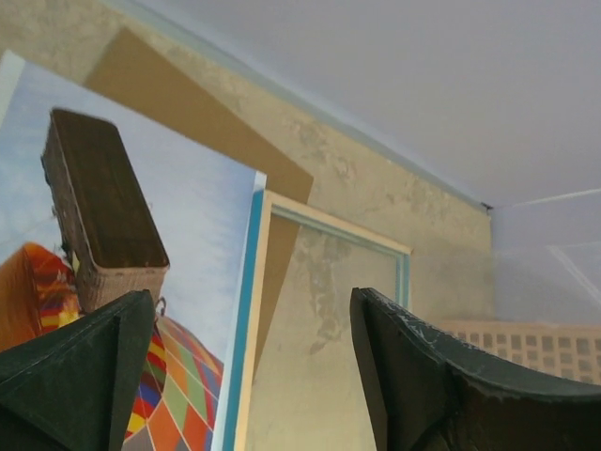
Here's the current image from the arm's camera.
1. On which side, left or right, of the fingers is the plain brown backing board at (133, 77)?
left
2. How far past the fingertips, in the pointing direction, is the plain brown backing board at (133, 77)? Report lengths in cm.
32.0
